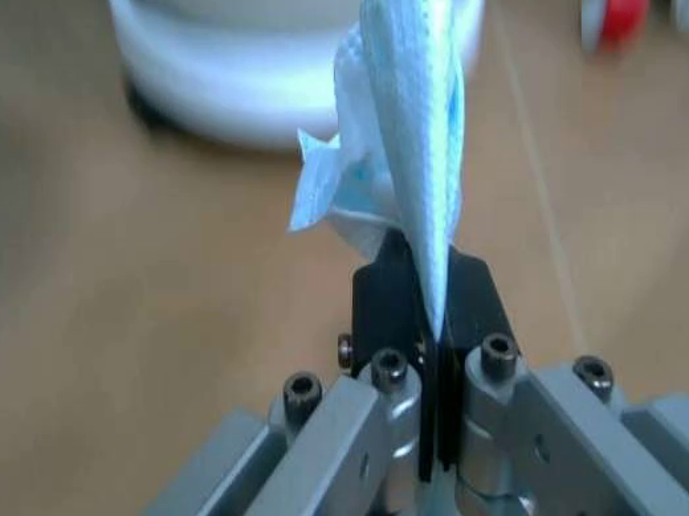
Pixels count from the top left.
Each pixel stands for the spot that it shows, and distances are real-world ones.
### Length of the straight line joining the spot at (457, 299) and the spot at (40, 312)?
0.361 metres.

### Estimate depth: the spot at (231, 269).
0.373 metres.

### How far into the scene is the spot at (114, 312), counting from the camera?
0.347 metres.

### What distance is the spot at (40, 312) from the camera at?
0.348 metres.

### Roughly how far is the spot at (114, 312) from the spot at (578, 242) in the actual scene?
0.406 metres.

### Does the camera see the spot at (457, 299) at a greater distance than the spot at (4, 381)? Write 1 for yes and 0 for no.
0

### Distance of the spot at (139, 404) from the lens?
0.303 metres.

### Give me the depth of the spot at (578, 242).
0.389 metres.

